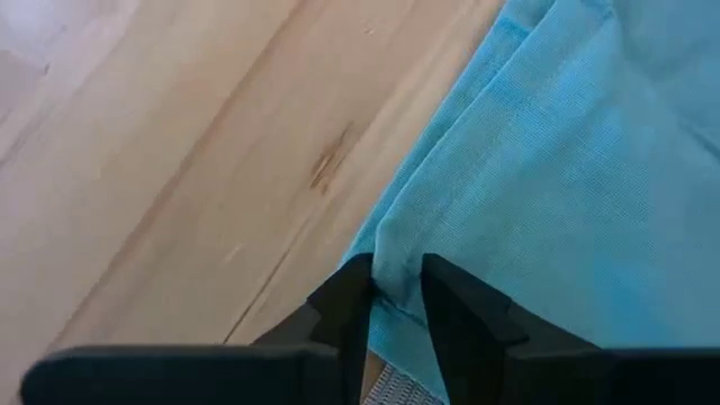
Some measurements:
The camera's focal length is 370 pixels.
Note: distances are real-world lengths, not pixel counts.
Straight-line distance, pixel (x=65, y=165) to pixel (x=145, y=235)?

33 mm

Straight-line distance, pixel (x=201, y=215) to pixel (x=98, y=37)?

67 mm

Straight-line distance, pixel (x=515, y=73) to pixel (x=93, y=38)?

141 mm

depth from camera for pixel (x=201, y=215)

119 mm

